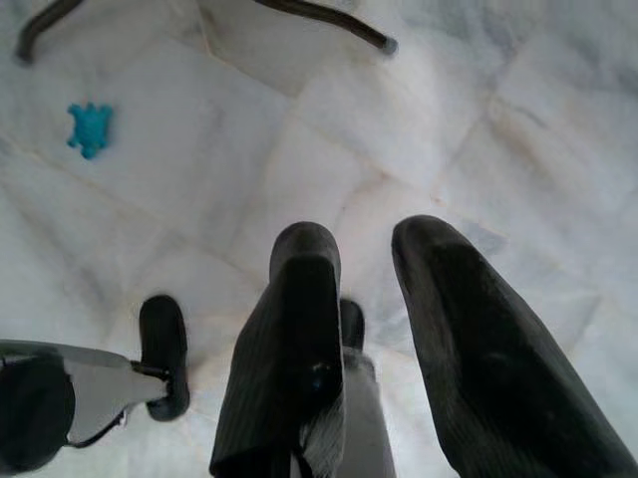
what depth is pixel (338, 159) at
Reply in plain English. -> Roughly 0.674 metres from the viewpoint.
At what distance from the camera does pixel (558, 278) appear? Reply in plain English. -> Around 0.661 metres.
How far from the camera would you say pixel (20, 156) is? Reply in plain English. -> Maybe 0.690 metres.
